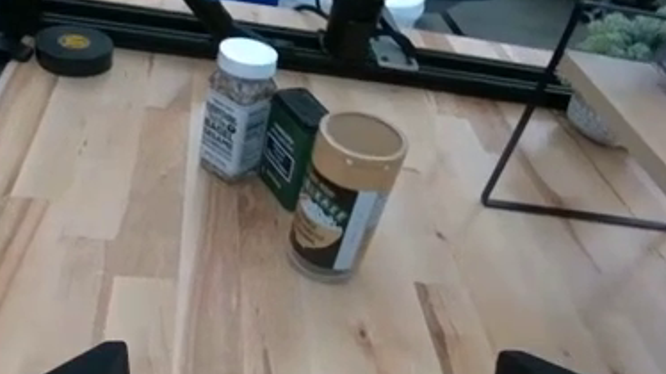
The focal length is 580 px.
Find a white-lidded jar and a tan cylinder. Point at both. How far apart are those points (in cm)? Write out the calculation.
White-lidded jar: at (235, 111), depth ~ 44.6 cm
Tan cylinder: at (358, 143), depth ~ 37.5 cm
Offset in the image plane ~ 9.2 cm
Depth offset = 44.6 - 37.5 = 7.1 cm
Total distance = sqrt(offset in the image plane**2 + depth offset**2) = sqrt(9.2**2 + 7.1**2) = 11.6 cm
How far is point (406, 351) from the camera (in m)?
0.40
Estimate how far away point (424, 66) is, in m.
0.70
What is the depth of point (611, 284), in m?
0.49
